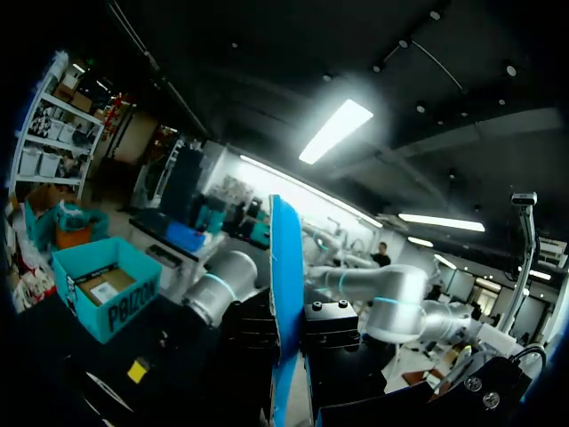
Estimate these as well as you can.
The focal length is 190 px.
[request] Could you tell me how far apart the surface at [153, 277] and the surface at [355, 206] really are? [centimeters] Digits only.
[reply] 511
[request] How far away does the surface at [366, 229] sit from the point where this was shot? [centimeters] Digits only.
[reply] 543
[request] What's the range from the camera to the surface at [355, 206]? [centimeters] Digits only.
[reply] 507
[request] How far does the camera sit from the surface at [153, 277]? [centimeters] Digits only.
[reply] 57
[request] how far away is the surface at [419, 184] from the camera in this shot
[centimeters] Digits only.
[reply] 309
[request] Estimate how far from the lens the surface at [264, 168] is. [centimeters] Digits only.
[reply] 500
